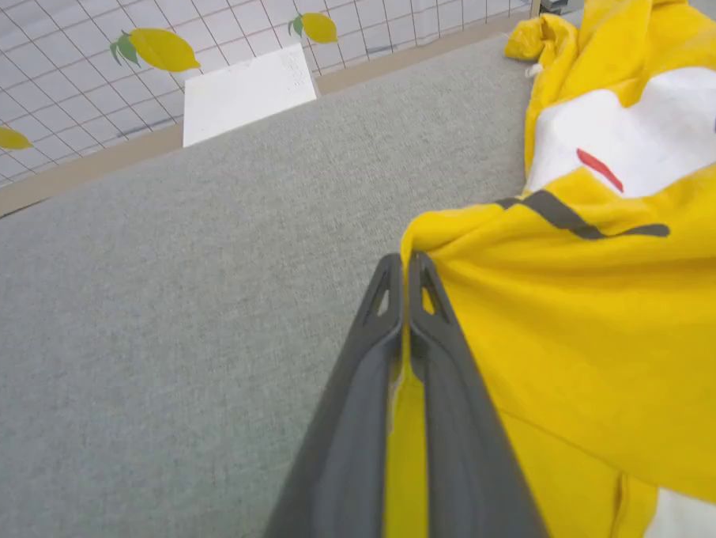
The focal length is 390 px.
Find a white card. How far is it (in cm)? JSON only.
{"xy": [247, 91], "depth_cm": 62.6}
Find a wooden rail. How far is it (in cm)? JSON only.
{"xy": [87, 165], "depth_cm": 73.3}
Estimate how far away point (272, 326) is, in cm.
16.4
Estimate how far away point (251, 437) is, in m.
0.14
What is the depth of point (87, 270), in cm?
20.3
